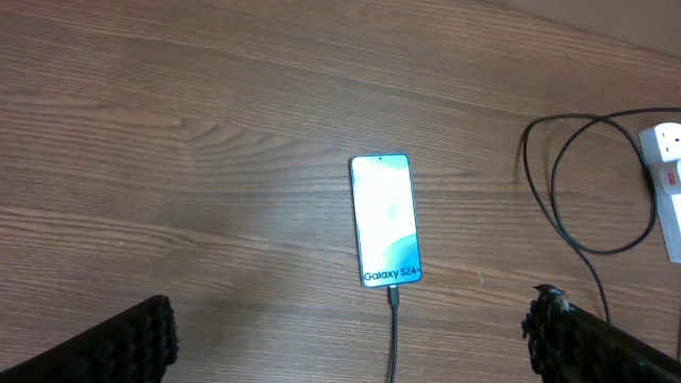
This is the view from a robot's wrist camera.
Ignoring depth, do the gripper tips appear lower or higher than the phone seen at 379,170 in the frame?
Lower
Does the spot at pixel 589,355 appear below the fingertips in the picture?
Yes
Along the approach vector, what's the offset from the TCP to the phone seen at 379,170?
12.6 inches
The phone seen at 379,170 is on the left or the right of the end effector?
Right
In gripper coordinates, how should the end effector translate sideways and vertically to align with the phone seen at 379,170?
Right 1.8 inches, down 3.5 inches
